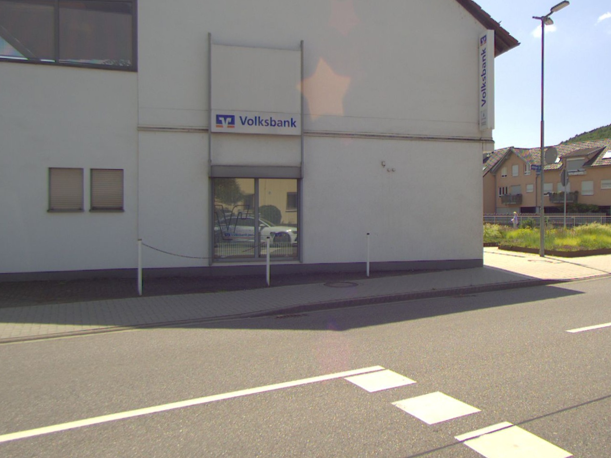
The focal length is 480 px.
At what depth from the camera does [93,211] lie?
11.0m

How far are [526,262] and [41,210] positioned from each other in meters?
12.0

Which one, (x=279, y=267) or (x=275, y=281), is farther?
(x=279, y=267)

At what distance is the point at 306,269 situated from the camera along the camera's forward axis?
11789mm

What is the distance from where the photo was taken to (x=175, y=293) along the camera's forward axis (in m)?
9.01

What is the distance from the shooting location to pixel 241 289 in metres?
9.43

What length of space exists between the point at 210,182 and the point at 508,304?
7041 millimetres

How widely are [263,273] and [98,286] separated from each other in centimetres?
329

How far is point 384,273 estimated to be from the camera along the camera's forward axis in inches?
447

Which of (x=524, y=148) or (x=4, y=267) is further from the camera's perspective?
(x=524, y=148)

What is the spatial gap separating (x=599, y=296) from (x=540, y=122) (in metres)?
9.43

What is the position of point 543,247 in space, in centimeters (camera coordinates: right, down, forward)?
(862, 66, 1663)

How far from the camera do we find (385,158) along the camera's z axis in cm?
1201

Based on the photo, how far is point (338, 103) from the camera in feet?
39.0

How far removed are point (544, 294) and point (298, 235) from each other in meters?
5.64

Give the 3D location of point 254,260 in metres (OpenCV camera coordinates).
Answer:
(-1.20, 0.72, 11.59)

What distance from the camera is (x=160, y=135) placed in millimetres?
11149

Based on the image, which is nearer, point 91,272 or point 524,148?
point 91,272

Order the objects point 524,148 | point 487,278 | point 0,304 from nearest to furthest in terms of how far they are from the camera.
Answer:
point 0,304 < point 487,278 < point 524,148

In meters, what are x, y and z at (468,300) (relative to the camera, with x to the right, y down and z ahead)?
(2.90, 1.22, 8.31)

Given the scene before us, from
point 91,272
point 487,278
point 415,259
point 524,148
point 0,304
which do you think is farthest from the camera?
point 524,148

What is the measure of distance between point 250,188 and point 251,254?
152cm

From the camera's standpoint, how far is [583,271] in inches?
462
